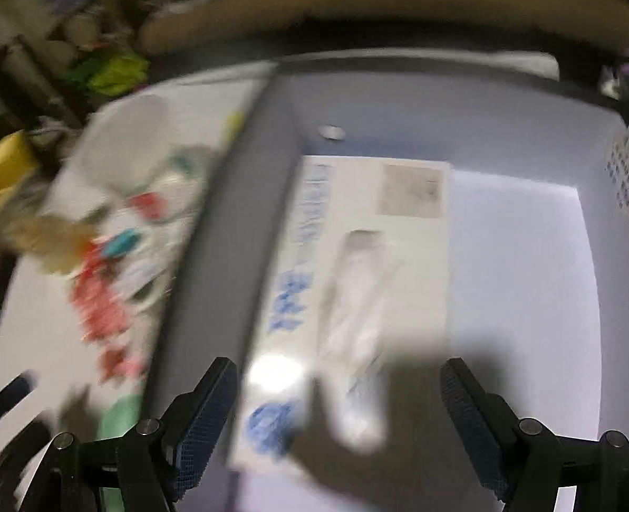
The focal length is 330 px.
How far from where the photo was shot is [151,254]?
11.21 inches

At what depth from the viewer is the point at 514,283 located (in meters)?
0.196

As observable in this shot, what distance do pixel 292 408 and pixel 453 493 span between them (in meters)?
0.117

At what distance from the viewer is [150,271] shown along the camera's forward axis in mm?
276

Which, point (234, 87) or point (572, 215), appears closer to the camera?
point (572, 215)

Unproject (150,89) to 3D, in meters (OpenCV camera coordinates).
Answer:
(-0.295, -0.294, 0.469)

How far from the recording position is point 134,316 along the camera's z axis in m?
0.258

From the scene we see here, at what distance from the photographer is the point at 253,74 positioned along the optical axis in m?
0.391

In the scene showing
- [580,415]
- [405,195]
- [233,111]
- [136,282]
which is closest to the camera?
[580,415]

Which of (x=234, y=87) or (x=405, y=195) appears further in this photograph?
(x=234, y=87)

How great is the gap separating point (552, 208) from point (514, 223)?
0.044 meters

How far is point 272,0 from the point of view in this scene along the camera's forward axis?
700mm

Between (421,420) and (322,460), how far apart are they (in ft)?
0.217

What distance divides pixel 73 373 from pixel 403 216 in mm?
347

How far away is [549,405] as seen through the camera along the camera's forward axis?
6.04 inches

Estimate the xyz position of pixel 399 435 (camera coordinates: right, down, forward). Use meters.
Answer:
(0.050, 0.108, 0.170)

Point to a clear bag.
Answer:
(361, 302)

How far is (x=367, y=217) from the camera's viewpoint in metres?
0.237
